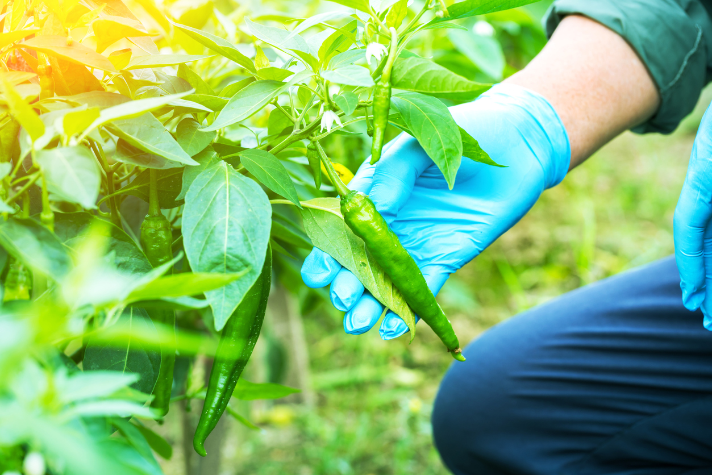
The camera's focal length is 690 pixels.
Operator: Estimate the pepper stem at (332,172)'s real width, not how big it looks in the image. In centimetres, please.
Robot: My estimate is 0.5 cm.
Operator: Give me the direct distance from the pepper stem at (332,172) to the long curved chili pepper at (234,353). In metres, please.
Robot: I get 0.116 m.
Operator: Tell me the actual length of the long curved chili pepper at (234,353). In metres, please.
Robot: Probably 0.123 m.
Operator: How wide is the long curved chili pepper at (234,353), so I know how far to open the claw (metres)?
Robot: Roughly 0.018 m.
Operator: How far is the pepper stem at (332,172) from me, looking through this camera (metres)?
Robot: Roughly 0.395 m.
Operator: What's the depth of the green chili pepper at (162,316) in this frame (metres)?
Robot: About 0.367 m from the camera.
